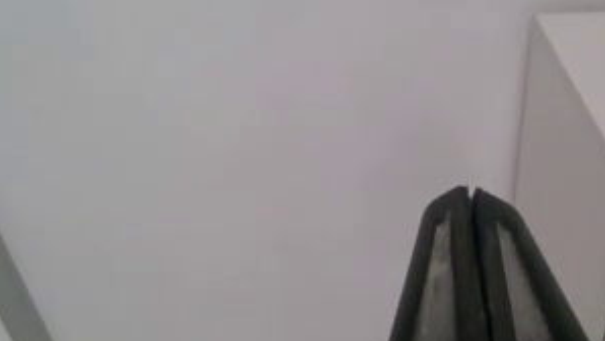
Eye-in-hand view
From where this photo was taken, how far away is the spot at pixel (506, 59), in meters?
The camera is 0.653 m from the spot at pixel (506, 59).
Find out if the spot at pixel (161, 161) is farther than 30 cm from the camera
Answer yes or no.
Yes
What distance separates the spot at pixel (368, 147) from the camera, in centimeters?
About 71.9 cm.
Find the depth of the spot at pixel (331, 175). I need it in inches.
It's about 29.2 in away.
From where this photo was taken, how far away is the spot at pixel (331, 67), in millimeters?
I'd estimate 675 mm.
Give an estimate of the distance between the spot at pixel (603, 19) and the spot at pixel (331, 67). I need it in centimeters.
The distance is about 26.2 cm.
